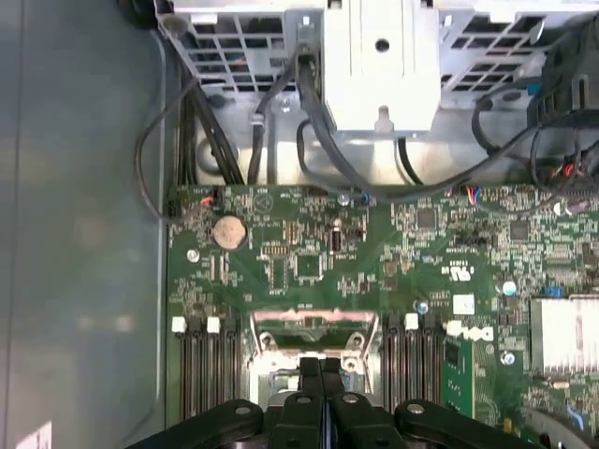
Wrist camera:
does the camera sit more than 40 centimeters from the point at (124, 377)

No

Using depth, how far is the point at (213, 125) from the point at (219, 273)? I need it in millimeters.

96

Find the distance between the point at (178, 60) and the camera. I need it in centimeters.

22.9

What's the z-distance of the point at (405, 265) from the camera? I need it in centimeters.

23.1

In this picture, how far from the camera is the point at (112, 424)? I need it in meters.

0.171

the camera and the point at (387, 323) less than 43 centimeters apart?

Yes

